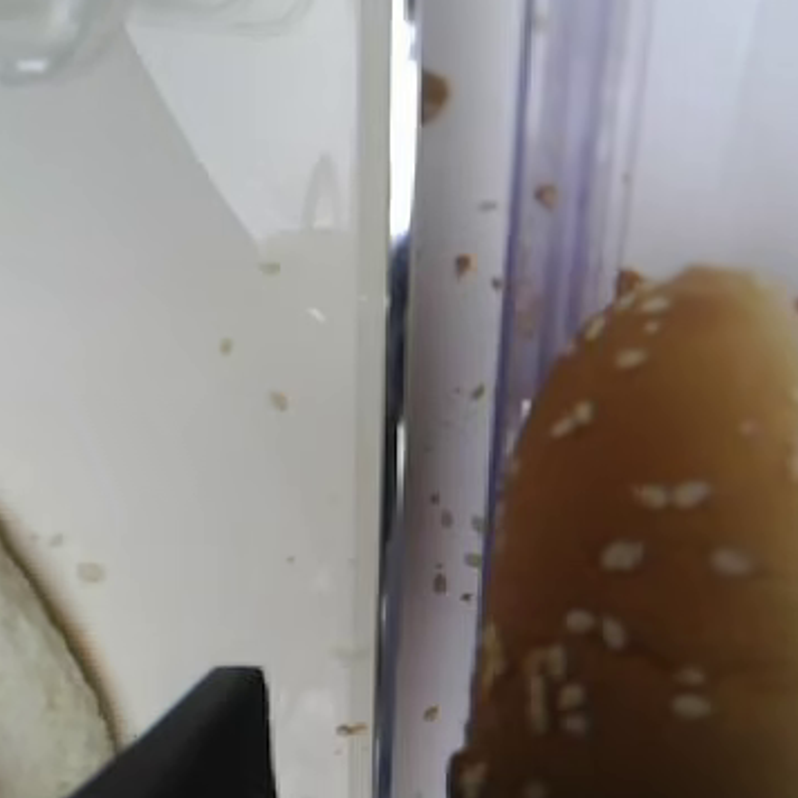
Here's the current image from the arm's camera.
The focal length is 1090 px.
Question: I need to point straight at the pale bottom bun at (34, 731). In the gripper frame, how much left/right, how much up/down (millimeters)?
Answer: The gripper should go 75 mm left and 32 mm down.

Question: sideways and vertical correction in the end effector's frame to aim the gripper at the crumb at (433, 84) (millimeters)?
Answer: Aligning the claw with the crumb at (433, 84) in the end effector's frame takes 9 mm left and 66 mm up.

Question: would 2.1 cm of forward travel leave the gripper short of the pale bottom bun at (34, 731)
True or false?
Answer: True.

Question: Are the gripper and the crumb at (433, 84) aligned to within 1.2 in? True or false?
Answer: False.

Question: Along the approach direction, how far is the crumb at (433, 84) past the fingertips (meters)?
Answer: It's 0.058 m.

